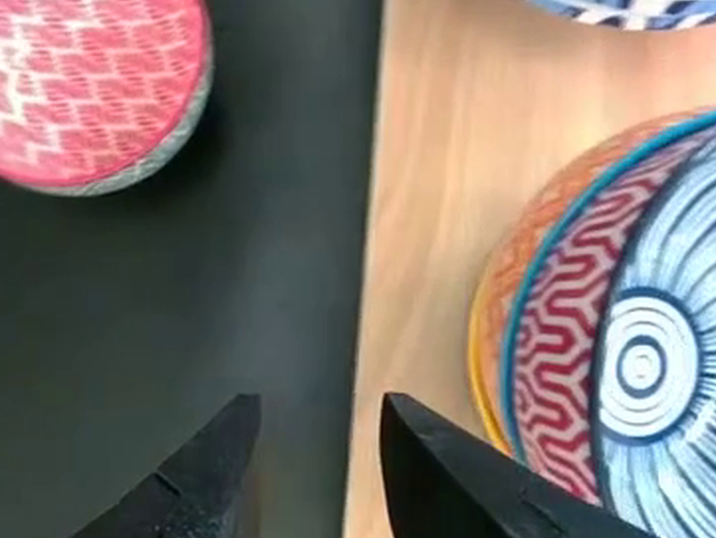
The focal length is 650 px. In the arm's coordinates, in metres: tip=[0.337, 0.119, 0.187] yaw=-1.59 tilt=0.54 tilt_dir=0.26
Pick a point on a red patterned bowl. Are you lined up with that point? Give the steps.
Red patterned bowl: pixel (68, 44)
Spot straight below the gripper: (366, 425)
Error right in the image ≈ -0.137 m
Error up in the image ≈ 0.179 m
Image right, in the arm's axes = (cos(yaw), sin(yaw)) = (cos(-1.59), sin(-1.59)) = (-0.019, -1.000)
Image up, in the arm's axes = (-sin(yaw), cos(yaw)) = (1.000, -0.019)
Move = error right × image right + error up × image up = -0.137 × (-0.019, -1.000) + 0.179 × (1.000, -0.019) = (0.182, 0.134) m
Target = tip + move = (0.337, 0.119) + (0.182, 0.134) = (0.519, 0.253) m
Length of the move = √(0.182² + 0.134²) = 0.226 m
Lined up (within 0.02 m)? 0.226 ≥ 0.02, so no
